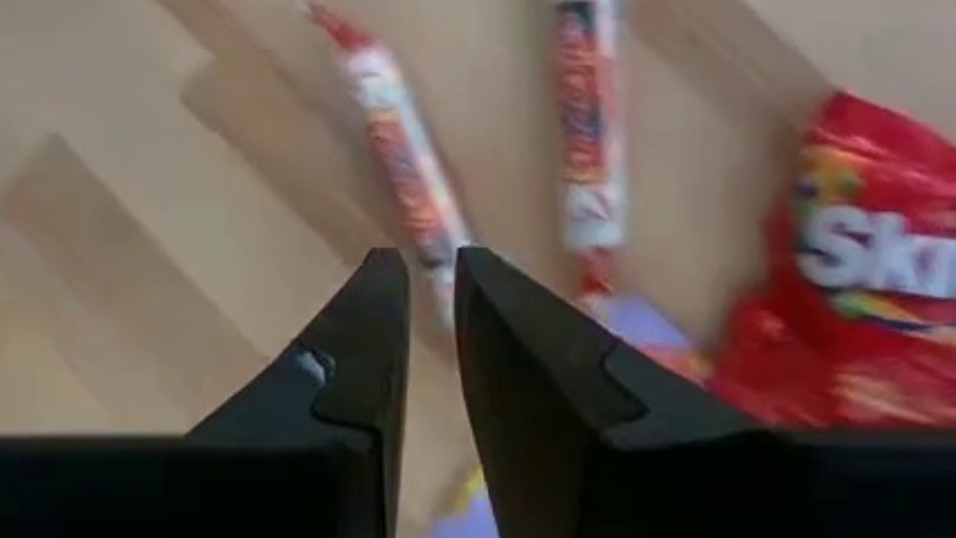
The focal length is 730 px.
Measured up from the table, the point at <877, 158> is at 17 millimetres.
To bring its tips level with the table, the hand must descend 54 millimetres.
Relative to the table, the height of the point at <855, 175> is 17 millimetres.
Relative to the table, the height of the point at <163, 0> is 0 millimetres.
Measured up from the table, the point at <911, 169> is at 17 millimetres.
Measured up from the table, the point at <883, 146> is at 16 millimetres.
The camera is 161 millimetres above the table.
